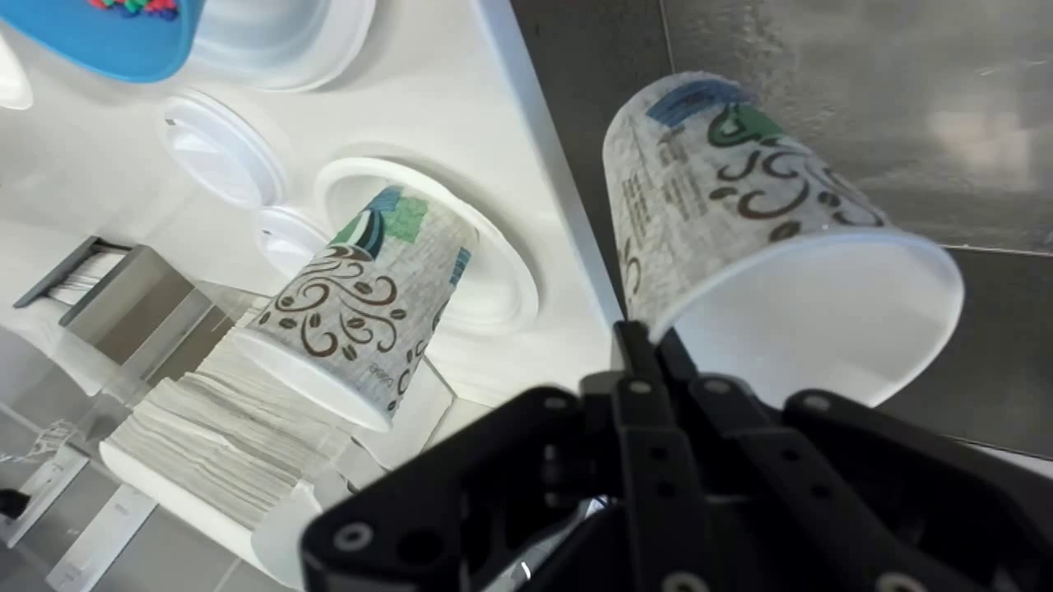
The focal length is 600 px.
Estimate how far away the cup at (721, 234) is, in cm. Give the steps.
True size ≈ 12.8 cm
Edge pixels: (604, 140), (906, 382)
Apparent size = sqrt((906 - 604)^2 + (382 - 140)^2) = 387 px
Distance = focal length * true size / apparent size = 600 * 12.8 / 387 = 19.8 cm
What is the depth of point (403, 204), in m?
0.307
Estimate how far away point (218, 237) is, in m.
0.522
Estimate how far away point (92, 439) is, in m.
0.723
